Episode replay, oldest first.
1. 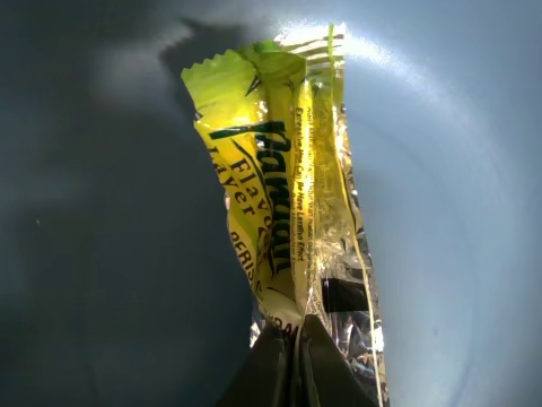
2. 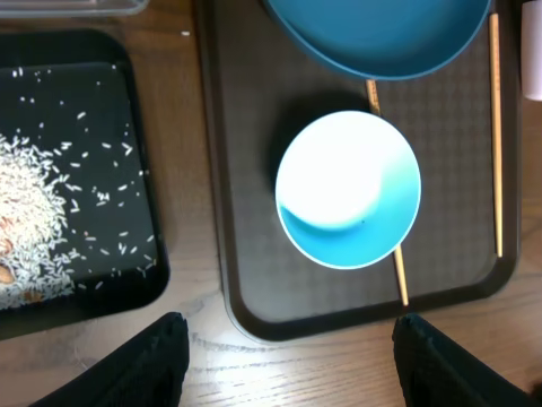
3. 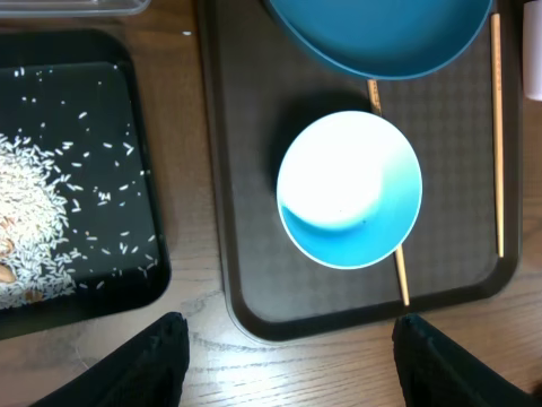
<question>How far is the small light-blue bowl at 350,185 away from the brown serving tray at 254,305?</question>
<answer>They're about 134 millimetres apart.</answer>
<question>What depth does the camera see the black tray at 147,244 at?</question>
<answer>293 millimetres or so.</answer>
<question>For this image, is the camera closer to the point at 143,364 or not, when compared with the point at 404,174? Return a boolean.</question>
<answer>True</answer>
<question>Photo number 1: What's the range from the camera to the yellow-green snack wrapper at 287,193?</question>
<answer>Depth: 93 millimetres.</answer>
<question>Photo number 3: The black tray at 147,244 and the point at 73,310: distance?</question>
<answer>Best guess: 69 millimetres.</answer>
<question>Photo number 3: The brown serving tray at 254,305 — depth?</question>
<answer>It's roughly 316 millimetres from the lens.</answer>
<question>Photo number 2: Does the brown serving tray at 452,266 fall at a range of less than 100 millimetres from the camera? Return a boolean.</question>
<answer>False</answer>
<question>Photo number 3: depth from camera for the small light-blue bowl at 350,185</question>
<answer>Looks like 322 millimetres.</answer>
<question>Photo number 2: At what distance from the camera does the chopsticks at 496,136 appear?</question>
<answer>The camera is 355 millimetres from the chopsticks at 496,136.</answer>
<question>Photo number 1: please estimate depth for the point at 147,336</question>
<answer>I'd estimate 108 millimetres.</answer>
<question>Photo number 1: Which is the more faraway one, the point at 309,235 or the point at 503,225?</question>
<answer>the point at 503,225</answer>
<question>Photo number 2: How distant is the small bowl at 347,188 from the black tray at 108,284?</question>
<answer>Roughly 209 millimetres.</answer>
